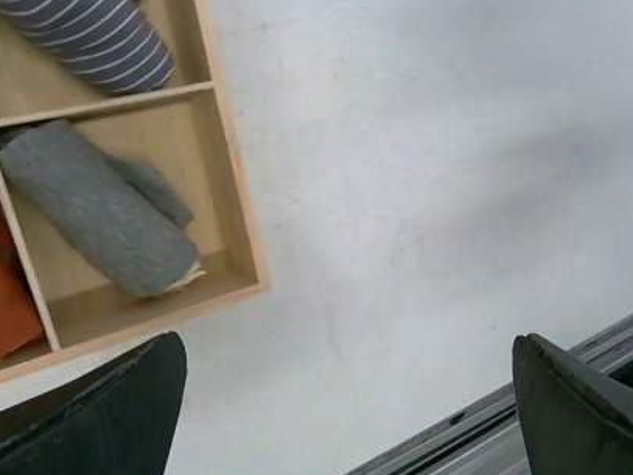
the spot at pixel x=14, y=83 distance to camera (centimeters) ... 31
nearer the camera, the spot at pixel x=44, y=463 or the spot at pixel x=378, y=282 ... spot at pixel x=44, y=463
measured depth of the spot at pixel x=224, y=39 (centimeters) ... 38
